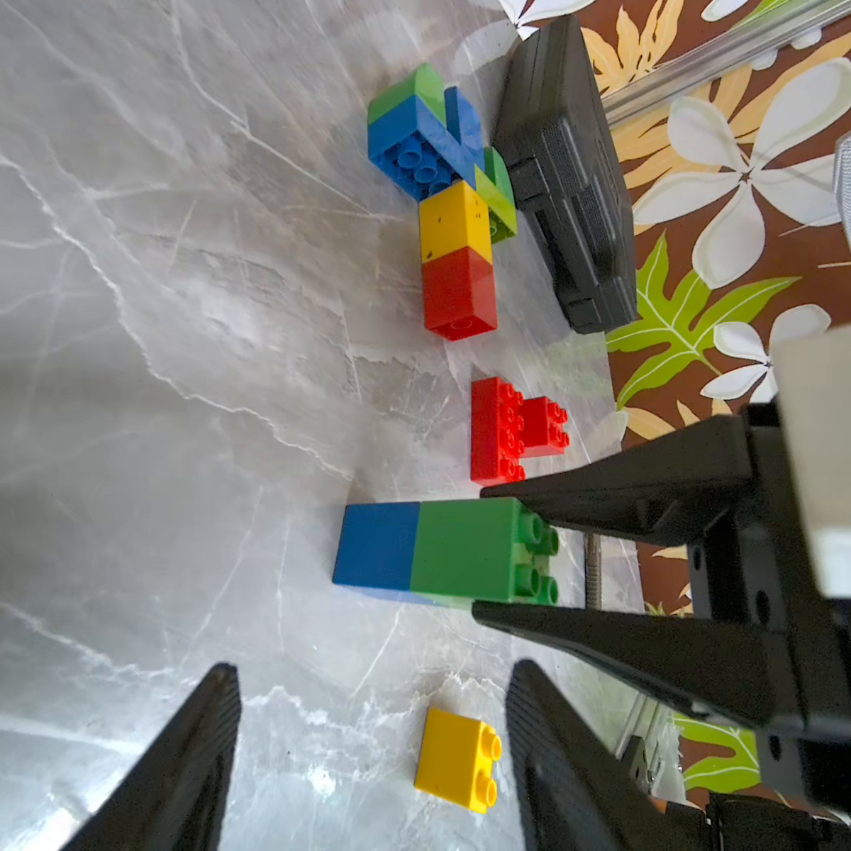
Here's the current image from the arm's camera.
> If a sonar at the camera pinged, whose echo would come back last, the lime-green brick located at x=421, y=84 or the green brick located at x=487, y=544? Return JSON.
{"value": "the lime-green brick"}
> In a depth map from this camera where larger values mean farther, would the lime-green brick located at x=421, y=84 have a larger value than the green brick located at x=487, y=544? Return JSON.
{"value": "yes"}
> Discarding the one that sits lower in the picture, which of the green brick located at x=487, y=544 or the square blue brick located at x=464, y=122 is kept? Return JSON.
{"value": "the square blue brick"}
